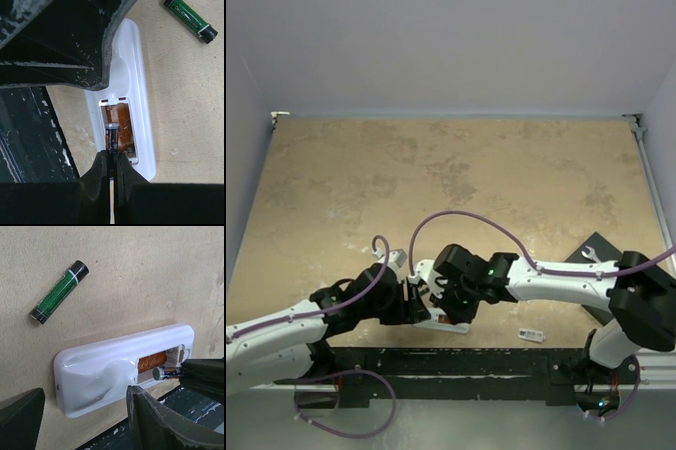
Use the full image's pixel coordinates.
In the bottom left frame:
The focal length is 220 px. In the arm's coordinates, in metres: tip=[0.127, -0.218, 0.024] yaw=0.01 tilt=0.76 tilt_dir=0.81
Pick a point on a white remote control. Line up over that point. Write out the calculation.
White remote control: at (105, 374)
Going straight down, the gripper lands at: (88, 389)
Gap right in the picture ≈ 0.012 m
Gap up in the picture ≈ 0.009 m
Picture right, in the arm's axes = (cos(yaw), sin(yaw)) = (cos(0.01), sin(0.01)) = (1.000, 0.010)
Picture up, in the arm's axes = (-sin(yaw), cos(yaw)) = (-0.010, 1.000)
Move = gap right × picture right + gap up × picture up = 0.012 × (1.000, 0.010) + 0.009 × (-0.010, 1.000) = (0.012, 0.009) m
New position = tip + move = (0.127, -0.218) + (0.012, 0.009) = (0.139, -0.209) m
Length of the move = √(0.012² + 0.009²) = 0.015 m
Lined up already (within 0.02 m)? 0.015 < 0.02, so yes
